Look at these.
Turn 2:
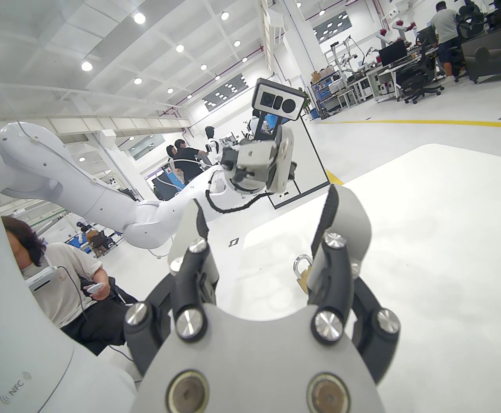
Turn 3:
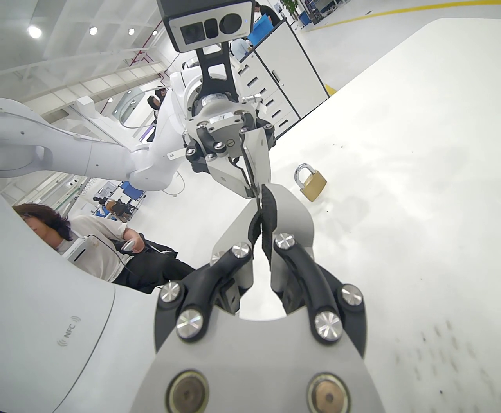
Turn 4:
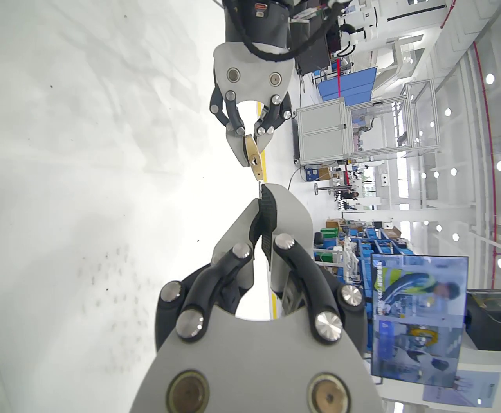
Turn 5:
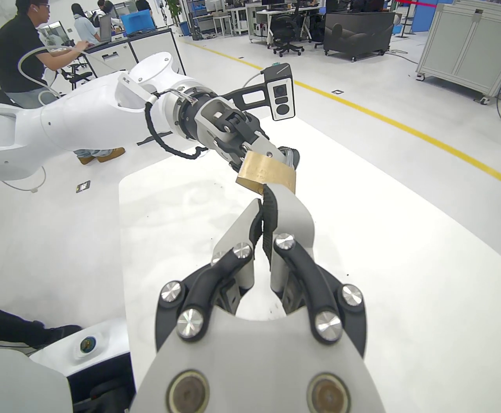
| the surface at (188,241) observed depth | 1.3 feet |
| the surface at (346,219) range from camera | 1.2 feet |
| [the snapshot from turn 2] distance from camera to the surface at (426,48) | 12.0 feet |
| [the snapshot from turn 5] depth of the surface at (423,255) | 1.0 feet |
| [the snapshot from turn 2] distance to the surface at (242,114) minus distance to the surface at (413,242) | 18.8 feet |
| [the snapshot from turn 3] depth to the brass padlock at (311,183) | 1.0 feet |
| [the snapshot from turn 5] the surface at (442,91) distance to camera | 7.2 feet |
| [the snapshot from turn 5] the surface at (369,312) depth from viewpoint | 0.9 feet |
